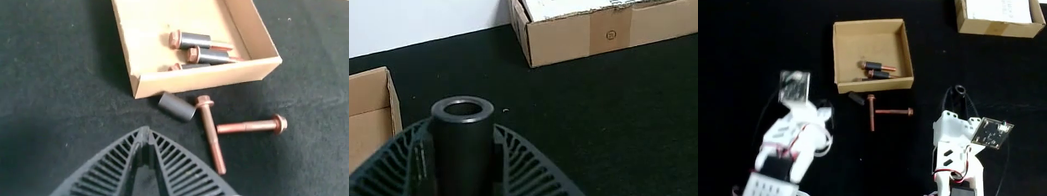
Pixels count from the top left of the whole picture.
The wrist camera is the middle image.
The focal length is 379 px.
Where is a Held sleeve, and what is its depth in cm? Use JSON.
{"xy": [461, 166], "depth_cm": 12.0}
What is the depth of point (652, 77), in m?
0.347
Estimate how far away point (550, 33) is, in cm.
36.9
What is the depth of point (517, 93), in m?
0.365
